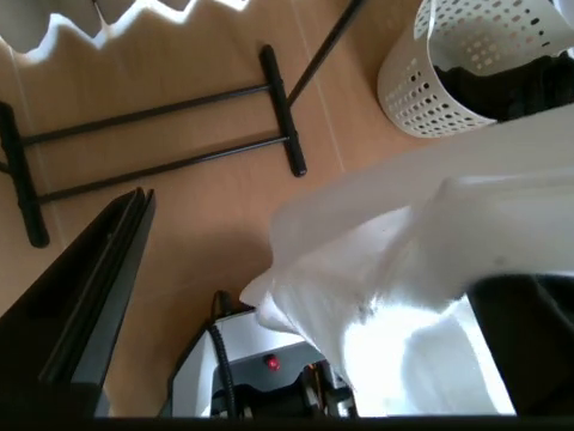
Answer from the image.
Operator: Tell me the distance between the camera and the spot at pixel (117,389).
Robot: 1035 millimetres.
Operator: Tell me the distance between the camera and the spot at pixel (299,162).
Robot: 1166 millimetres.
Operator: Tell me the distance between the camera and the spot at pixel (156,150).
Robot: 1104 millimetres.
Operator: Tell me the distance between the camera and the spot at pixel (405,129).
Robot: 1238 millimetres.
Operator: Tell me the distance between the camera and the spot at pixel (391,70).
Robot: 1131 millimetres.
Operator: Tell me the distance between the camera and the spot at pixel (490,107).
Robot: 1015 millimetres.
Operator: Compute the norm of the vector from the spot at pixel (405,129) to the spot at pixel (156,150).
Robot: 762 millimetres.
Operator: How far is the spot at pixel (490,107) to the spot at pixel (0,107)?
Robot: 1282 millimetres.
